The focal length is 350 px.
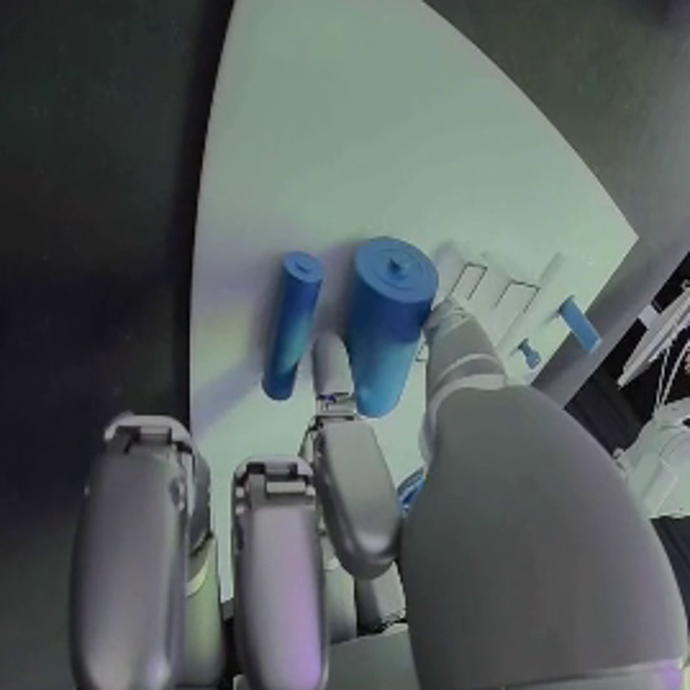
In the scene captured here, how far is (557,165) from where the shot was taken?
160 mm

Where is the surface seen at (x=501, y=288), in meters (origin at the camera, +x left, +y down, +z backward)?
(-0.081, -0.026, -0.171)

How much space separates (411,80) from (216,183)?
0.07 meters

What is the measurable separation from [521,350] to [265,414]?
0.21 m

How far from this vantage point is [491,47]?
4.16 inches

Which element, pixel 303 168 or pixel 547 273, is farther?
pixel 547 273

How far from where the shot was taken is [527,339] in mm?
265

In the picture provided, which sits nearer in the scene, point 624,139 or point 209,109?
point 209,109

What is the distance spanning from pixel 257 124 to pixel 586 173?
0.19 m

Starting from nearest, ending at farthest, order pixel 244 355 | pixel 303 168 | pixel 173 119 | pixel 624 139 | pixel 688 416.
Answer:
pixel 173 119 < pixel 303 168 < pixel 244 355 < pixel 624 139 < pixel 688 416

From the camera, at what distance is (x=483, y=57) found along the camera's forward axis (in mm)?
107

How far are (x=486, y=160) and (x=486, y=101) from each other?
0.077 feet

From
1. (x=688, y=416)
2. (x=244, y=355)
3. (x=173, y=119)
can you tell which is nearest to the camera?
(x=173, y=119)

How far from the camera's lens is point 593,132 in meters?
0.16

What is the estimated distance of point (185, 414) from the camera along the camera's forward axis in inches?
5.60

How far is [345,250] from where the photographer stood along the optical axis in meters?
0.13

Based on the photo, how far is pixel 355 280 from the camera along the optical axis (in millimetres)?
126

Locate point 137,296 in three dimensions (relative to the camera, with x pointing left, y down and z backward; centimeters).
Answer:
(6.8, -1.5, -10.5)

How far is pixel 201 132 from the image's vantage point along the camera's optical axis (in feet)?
0.29

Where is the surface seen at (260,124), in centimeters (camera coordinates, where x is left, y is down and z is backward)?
(2.5, -5.0, -9.2)

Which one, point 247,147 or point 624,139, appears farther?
point 624,139

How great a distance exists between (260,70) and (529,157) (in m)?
0.13

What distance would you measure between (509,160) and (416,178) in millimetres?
53
